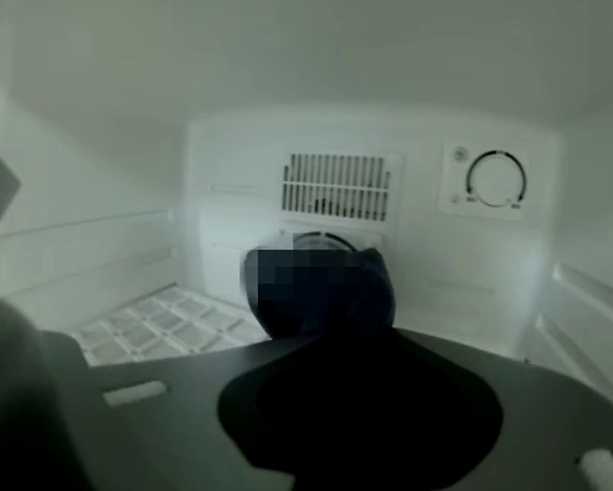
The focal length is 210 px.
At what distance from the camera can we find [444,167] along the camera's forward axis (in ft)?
0.383

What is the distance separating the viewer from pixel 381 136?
13.0 centimetres

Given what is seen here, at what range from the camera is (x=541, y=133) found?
7.2cm

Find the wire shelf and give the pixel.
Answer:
(159,320)

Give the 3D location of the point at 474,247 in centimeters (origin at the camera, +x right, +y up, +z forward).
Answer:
(11.8, -0.4, 12.1)

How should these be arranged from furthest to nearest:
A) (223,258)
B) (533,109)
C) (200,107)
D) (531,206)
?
(223,258)
(200,107)
(531,206)
(533,109)

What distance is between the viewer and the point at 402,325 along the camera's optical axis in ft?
0.527

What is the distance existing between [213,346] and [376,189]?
17.5cm

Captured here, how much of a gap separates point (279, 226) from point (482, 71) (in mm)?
189

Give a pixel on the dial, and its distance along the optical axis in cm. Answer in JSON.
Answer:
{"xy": [495, 178], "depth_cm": 10.2}

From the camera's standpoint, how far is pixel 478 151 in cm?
10.2

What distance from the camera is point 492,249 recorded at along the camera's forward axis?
0.115 meters

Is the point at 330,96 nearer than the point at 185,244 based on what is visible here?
Yes

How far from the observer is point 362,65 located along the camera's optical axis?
4.24 inches

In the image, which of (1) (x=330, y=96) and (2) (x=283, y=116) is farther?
(2) (x=283, y=116)

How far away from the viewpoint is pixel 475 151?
10.3cm

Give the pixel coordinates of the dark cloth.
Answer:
(322,292)

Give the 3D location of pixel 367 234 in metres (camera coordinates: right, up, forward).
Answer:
(0.045, 0.008, 0.153)

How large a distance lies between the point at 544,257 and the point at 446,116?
0.416ft

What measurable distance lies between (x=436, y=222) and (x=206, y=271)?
242 mm
